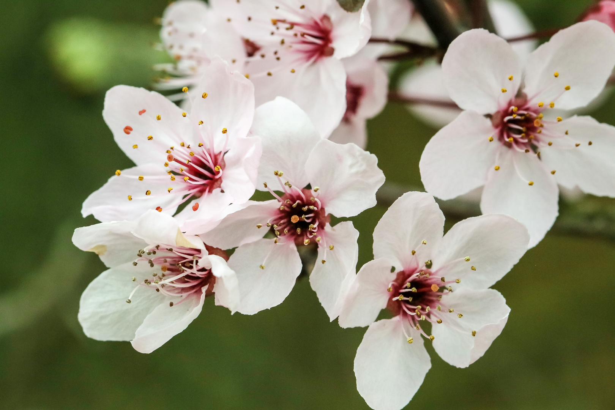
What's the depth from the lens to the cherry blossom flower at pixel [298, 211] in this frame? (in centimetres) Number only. 10.1
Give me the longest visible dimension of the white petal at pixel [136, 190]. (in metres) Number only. 0.013
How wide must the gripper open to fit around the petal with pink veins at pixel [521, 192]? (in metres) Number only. 0.009
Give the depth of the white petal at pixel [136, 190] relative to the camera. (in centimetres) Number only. 10.3
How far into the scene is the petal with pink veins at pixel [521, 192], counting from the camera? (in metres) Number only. 0.100
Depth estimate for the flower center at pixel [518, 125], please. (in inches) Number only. 4.1
